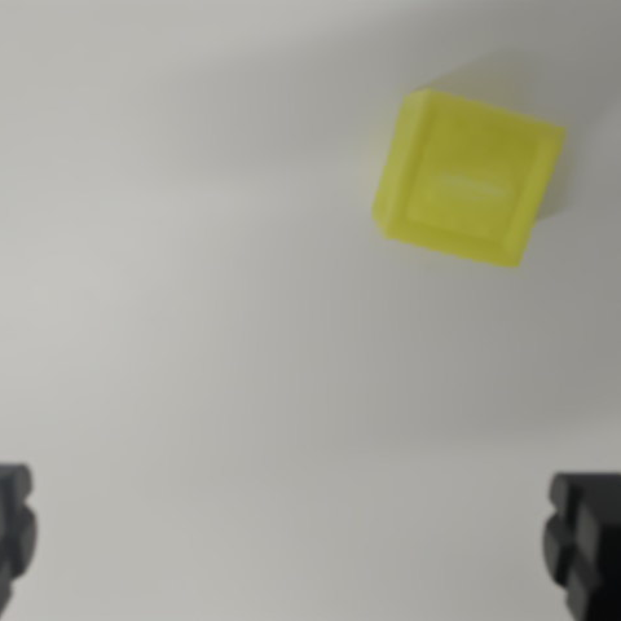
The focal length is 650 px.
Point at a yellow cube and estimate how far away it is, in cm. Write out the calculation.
Position in the image: (468, 171)
Edges: (446, 252), (488, 105)
Apparent size = √((488 − 446)² + (252 − 105)²) = 153 px
Real size ≈ 5.5 cm
Distance from the camera = focal length × real size / apparent size = 650 × 5.5 / 153 = 23.4 cm
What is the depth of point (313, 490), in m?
0.34
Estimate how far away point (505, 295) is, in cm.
31.1
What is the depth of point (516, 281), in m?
0.31
